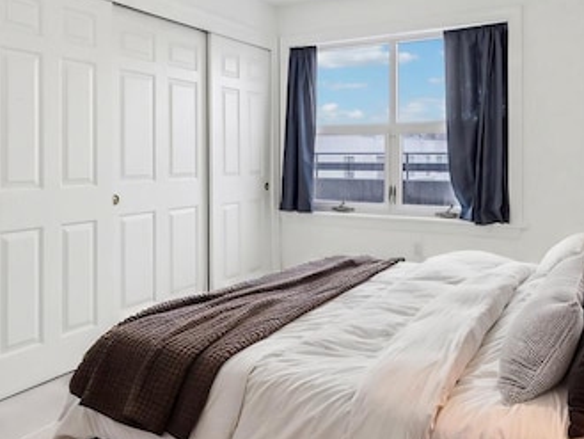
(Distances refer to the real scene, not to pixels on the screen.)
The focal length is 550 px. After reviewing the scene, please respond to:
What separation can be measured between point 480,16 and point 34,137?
3.05 metres

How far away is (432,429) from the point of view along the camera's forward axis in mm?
1499

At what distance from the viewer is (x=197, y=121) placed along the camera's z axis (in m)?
4.08

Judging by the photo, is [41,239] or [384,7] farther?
[384,7]

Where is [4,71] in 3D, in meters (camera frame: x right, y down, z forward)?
(-1.45, -0.75, 2.76)

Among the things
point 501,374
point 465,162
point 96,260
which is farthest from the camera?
point 465,162

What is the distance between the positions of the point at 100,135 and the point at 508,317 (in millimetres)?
2432

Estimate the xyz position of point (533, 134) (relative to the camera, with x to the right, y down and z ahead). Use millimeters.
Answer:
(1706, -607, 3776)

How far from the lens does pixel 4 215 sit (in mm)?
2840

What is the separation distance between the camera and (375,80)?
4517 millimetres

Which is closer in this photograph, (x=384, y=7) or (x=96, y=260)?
(x=96, y=260)

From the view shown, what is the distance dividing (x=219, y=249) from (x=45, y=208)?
1544 mm

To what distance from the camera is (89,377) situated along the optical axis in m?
1.98

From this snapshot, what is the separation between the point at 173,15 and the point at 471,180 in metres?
2.43

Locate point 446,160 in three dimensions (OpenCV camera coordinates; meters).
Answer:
(1.22, -0.47, 4.28)

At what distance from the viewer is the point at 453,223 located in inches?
163

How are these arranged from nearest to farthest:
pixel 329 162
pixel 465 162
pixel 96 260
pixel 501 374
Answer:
pixel 501 374
pixel 96 260
pixel 465 162
pixel 329 162

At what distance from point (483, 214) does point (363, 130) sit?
4.05 ft

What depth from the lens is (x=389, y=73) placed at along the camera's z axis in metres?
4.43

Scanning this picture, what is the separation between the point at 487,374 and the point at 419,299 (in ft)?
2.40

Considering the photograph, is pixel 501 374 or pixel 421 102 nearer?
pixel 501 374

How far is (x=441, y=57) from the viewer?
13.8 ft

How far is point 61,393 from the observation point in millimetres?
3042
